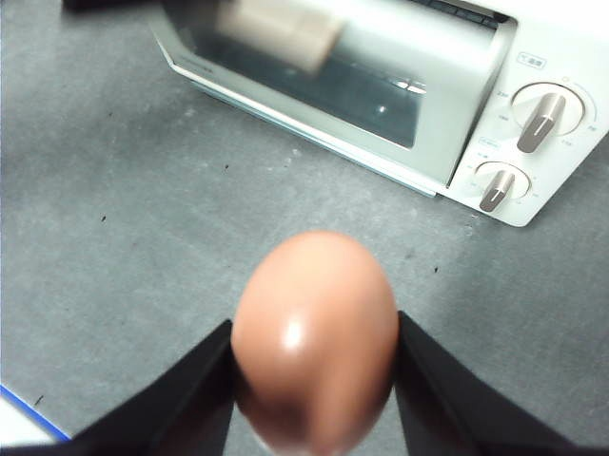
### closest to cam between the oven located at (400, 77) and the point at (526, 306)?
The oven located at (400, 77).

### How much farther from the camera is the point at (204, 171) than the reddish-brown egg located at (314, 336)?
0.329 m.

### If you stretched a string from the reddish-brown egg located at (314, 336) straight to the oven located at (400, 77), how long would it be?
0.233 m.

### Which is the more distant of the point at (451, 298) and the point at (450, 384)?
The point at (451, 298).

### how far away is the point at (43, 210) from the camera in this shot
0.410 m.

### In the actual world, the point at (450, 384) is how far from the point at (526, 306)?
0.298 m.

